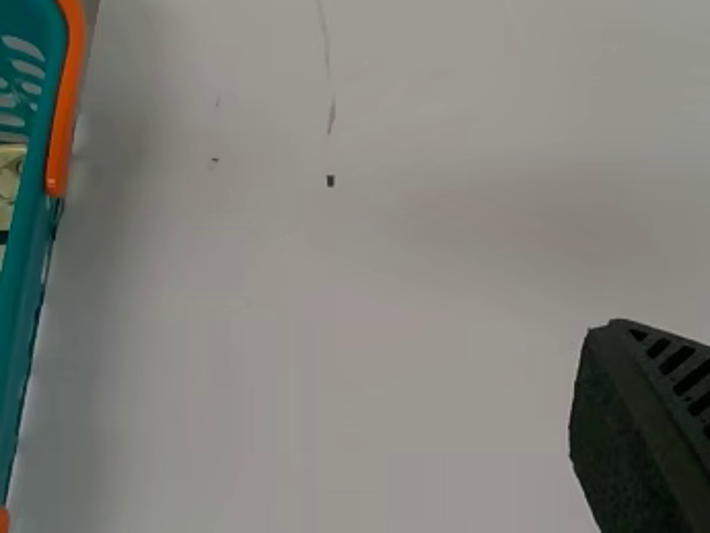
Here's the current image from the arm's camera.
Depth to pixel (616, 68), please. (in inches) Format: JSON
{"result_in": 17.4}
Distance between pixel (534, 260) and pixel (178, 291) please
(in inches) Format: JSON
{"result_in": 6.8}
how far is pixel (692, 19) from pixel (64, 54) in real life
(in inches) Format: JSON
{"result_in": 13.4}
